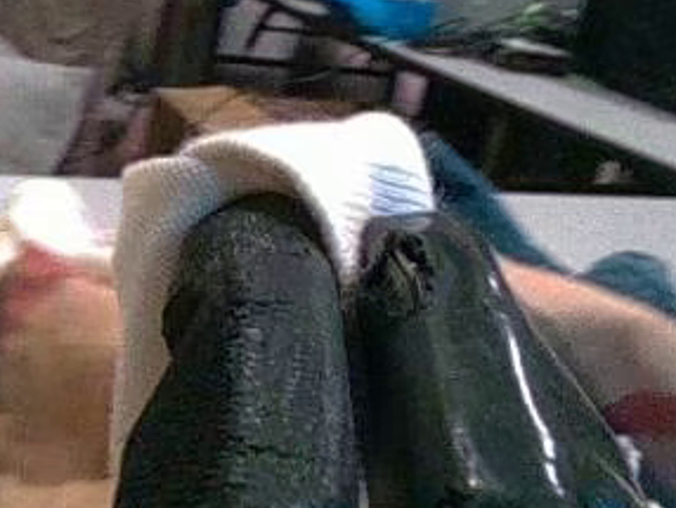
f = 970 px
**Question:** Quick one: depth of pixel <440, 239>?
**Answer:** Around 0.08 metres.

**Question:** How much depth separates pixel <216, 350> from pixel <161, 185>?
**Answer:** Around 0.03 metres.

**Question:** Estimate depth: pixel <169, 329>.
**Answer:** Around 0.08 metres.

